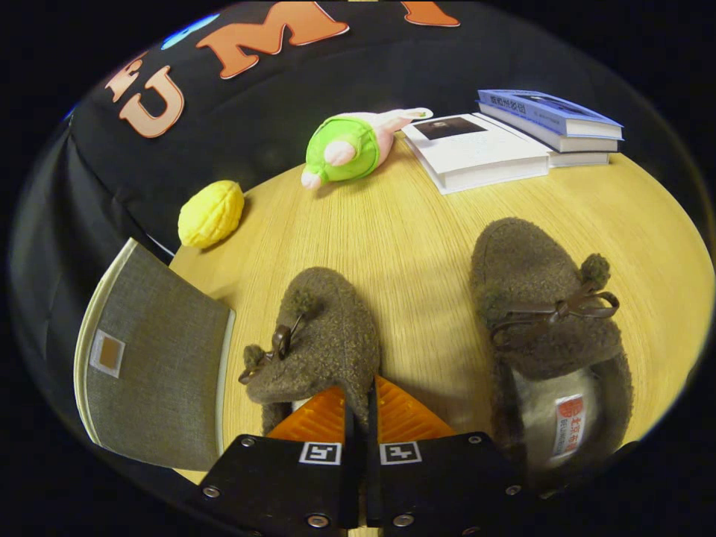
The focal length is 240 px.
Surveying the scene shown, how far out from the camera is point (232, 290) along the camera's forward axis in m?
0.348

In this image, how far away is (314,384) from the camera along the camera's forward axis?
11.6 centimetres

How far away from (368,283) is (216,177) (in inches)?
28.03

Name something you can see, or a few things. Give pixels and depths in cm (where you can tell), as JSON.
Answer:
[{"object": "yellow lemon-shaped toy", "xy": [210, 215], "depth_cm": 40.7}, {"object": "open white book", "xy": [482, 148], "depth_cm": 26.3}, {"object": "round wooden table", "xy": [415, 223], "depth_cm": 27.3}, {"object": "grey fabric storage box", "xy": [155, 357]}]

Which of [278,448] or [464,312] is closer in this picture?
[278,448]

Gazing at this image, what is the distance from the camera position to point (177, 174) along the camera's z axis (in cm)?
60.6

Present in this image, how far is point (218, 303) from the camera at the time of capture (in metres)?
0.275

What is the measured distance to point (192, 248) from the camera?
1.764ft

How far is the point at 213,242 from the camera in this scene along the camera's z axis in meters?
0.449

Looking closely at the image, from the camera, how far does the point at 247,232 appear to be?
1.445 feet

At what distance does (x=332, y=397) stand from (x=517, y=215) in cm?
26.0

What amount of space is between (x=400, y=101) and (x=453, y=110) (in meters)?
0.143

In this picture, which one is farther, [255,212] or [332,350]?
[255,212]

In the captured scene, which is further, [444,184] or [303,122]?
[303,122]

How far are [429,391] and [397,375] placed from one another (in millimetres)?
30

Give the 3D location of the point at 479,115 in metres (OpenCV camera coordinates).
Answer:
(0.243, -0.359, 0.355)

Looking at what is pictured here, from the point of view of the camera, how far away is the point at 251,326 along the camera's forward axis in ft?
0.916

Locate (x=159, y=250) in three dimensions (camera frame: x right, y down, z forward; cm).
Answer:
(-82.7, -9.5, 77.3)
